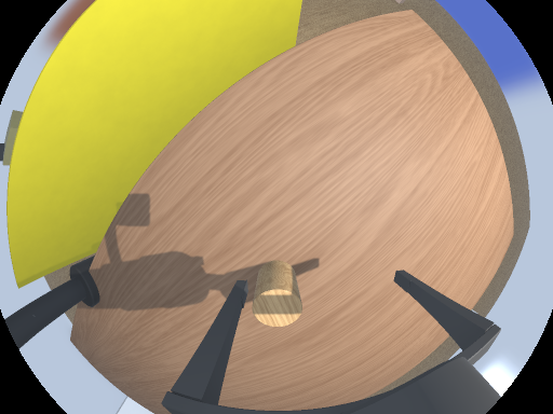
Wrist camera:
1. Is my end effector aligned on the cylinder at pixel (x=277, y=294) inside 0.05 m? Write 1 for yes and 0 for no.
1
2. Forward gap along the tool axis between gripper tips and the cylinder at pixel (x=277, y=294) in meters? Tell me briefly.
0.016 m from the fingertips.
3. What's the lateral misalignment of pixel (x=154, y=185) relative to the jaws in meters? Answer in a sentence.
My estimate is 0.176 m to the left.
